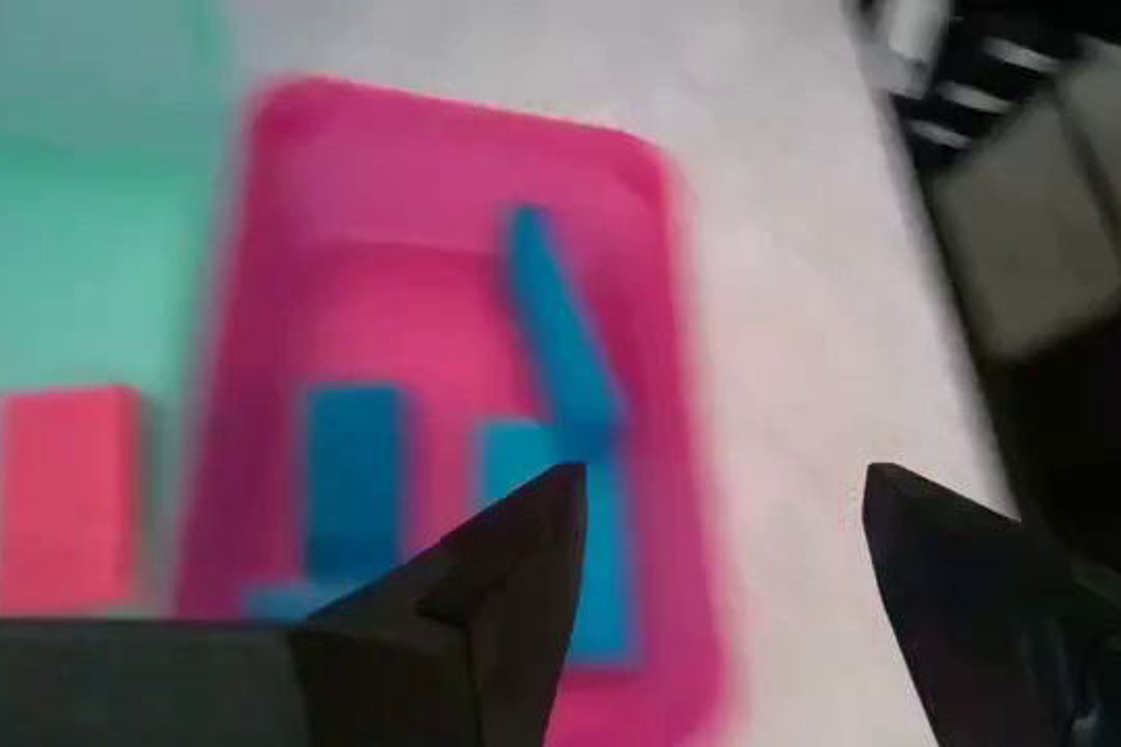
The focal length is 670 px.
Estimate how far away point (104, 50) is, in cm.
19.4
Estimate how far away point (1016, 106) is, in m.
0.551
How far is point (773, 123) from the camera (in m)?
0.342
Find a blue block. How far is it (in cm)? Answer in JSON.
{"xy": [578, 376], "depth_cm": 21.6}
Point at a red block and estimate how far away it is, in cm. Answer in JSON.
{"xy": [69, 428], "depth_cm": 17.5}
